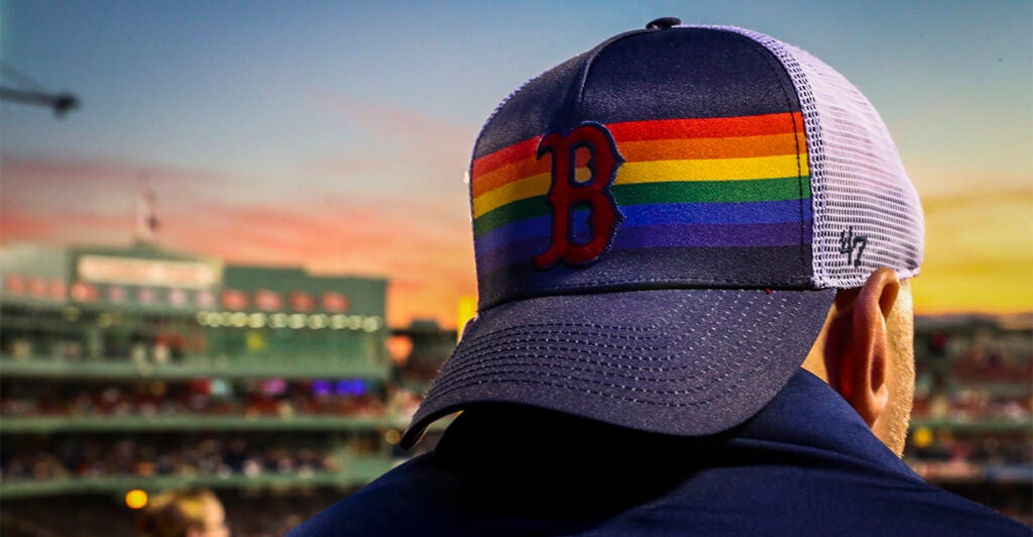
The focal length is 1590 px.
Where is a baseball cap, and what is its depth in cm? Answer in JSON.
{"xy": [671, 228], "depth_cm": 68.5}
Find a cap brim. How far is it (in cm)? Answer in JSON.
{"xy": [635, 357], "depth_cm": 65.8}
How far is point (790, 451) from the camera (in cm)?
62.1
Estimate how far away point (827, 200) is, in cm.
69.2
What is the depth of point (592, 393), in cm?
64.0
